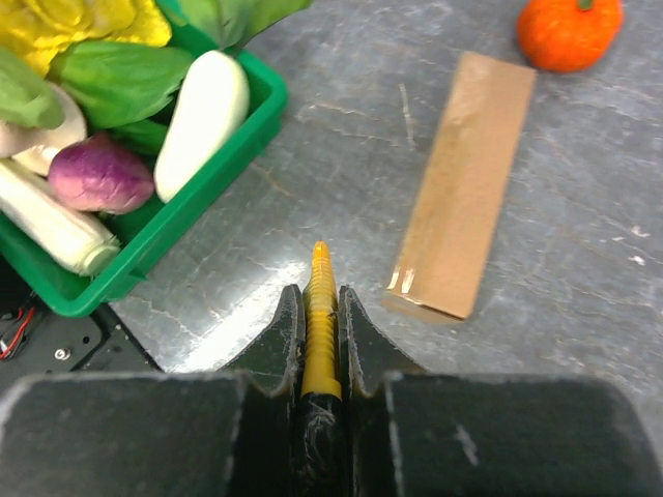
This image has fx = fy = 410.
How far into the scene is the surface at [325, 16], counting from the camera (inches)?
16in
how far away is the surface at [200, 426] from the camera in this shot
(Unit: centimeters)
3cm
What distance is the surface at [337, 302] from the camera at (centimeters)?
14cm
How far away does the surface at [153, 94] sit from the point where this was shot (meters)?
0.31m
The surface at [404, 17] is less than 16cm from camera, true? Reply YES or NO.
NO
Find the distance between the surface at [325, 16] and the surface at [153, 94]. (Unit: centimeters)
20cm
